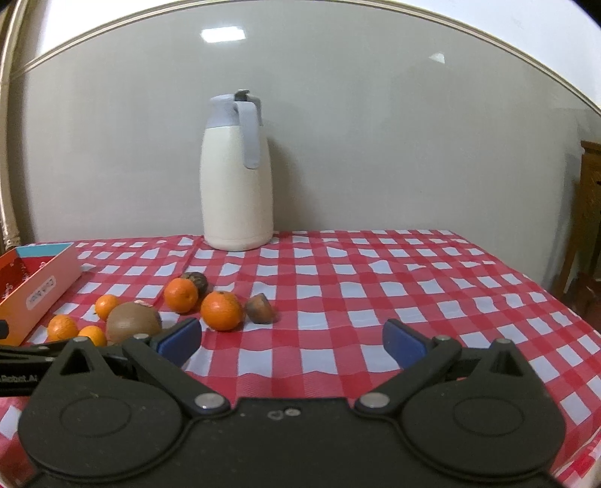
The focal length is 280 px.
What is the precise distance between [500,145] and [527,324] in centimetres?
53.9

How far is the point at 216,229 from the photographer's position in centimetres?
45.9

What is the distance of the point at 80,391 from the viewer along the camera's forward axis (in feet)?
0.158

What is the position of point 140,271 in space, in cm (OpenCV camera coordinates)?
(-23.8, 2.7, 39.0)

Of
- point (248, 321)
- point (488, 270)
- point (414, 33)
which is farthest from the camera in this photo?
point (414, 33)

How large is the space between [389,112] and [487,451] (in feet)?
2.013

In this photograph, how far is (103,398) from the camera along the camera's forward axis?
48mm

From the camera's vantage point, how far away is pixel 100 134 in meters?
0.495

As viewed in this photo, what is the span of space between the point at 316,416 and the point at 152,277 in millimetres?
385

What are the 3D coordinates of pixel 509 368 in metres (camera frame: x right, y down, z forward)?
(0.071, 0.038, 0.066)

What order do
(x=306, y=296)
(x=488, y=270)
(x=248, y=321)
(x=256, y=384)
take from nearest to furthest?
(x=256, y=384), (x=248, y=321), (x=306, y=296), (x=488, y=270)

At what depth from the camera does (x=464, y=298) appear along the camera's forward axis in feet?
1.022

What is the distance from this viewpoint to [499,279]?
0.349m

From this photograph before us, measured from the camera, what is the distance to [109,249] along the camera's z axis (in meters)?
0.479

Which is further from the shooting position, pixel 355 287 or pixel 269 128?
pixel 269 128

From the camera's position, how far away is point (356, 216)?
0.594 metres

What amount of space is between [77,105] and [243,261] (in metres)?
0.590

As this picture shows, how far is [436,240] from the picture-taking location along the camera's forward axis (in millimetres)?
516

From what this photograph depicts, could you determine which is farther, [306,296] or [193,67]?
[193,67]

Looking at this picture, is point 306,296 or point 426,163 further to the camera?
point 426,163

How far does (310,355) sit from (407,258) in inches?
10.91

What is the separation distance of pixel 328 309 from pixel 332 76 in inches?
18.32

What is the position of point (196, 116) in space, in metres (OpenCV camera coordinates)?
(-0.200, -0.286, 0.504)
